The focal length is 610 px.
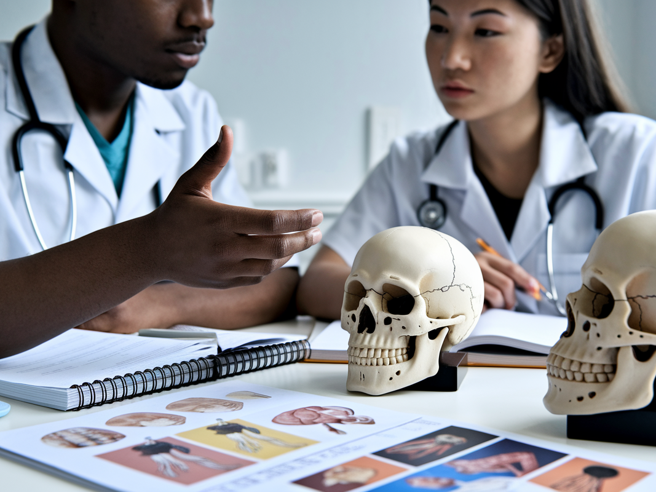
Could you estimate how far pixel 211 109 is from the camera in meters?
1.53

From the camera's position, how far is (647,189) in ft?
4.15

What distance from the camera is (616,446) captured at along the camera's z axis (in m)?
0.51

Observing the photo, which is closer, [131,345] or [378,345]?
[378,345]

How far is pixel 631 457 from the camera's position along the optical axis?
0.49 m

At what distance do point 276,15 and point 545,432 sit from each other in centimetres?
186

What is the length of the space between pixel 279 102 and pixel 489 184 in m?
0.95

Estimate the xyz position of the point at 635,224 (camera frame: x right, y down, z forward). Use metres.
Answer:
(0.27, -0.02, 0.53)

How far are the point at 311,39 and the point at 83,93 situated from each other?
1004mm

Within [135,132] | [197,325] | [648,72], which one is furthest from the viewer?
[648,72]

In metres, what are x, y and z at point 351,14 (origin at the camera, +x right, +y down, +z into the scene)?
(0.08, -0.80, 2.11)

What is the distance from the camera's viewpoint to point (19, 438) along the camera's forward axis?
0.52 meters

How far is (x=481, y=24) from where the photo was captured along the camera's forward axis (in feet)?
4.00

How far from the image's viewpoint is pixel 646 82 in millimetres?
1835

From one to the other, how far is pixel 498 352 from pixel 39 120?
3.13 ft

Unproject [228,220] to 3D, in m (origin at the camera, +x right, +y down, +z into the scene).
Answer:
(-0.11, -0.03, 0.66)

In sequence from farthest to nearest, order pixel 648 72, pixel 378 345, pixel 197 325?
pixel 648 72
pixel 197 325
pixel 378 345

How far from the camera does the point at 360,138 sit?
2164 millimetres

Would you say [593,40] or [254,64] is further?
[254,64]

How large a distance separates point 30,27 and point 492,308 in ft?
3.73

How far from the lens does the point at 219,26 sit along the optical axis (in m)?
2.07

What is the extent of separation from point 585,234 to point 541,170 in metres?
0.17

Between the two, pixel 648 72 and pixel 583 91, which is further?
pixel 648 72
